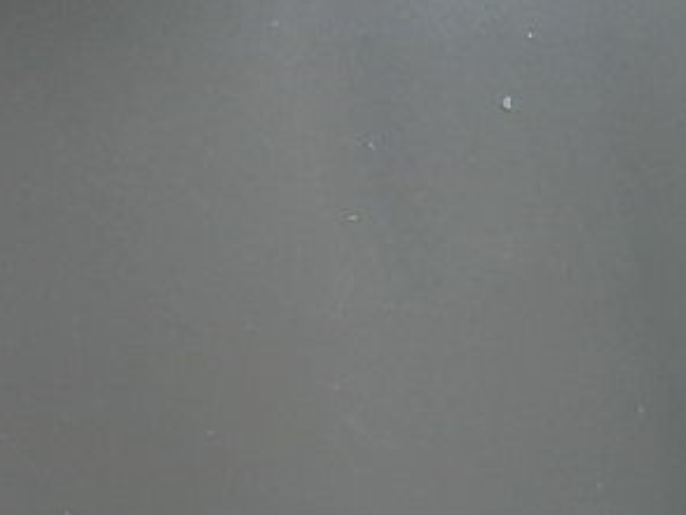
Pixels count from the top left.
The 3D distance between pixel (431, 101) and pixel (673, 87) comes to 10 centimeters.
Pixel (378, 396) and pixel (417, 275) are 4 centimeters apart.
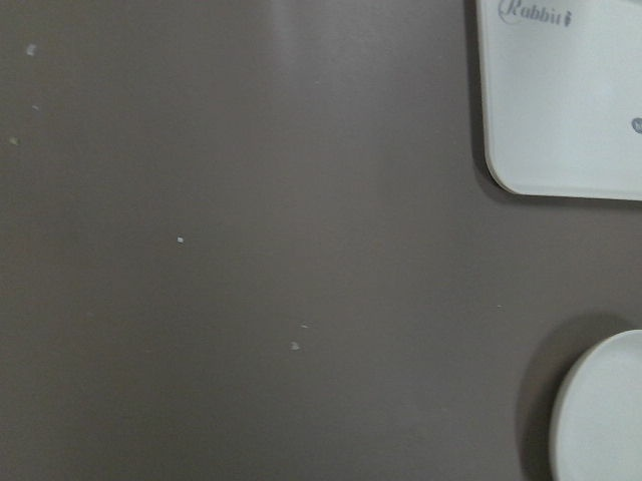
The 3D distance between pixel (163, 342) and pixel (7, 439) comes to 10 centimeters.
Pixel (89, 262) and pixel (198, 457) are 15 centimeters apart.
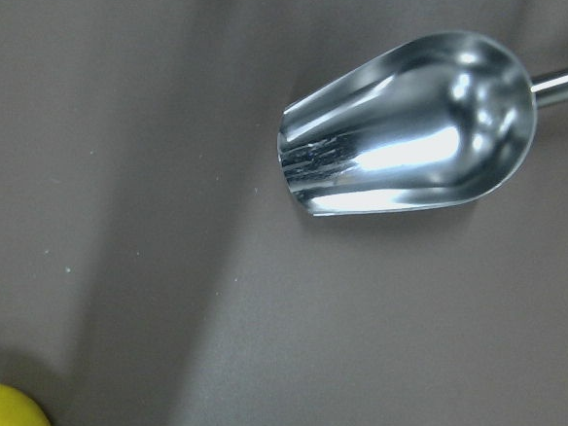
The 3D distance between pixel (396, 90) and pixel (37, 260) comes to 27 centimeters.
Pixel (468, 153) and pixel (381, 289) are 10 centimeters apart.
